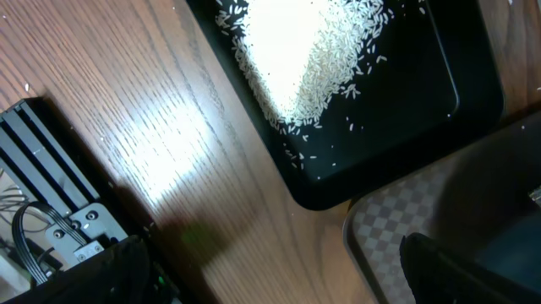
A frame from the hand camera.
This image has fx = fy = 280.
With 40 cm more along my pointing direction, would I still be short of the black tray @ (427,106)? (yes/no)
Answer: no
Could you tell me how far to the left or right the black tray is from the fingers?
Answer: Should be 14.3 cm to the right.
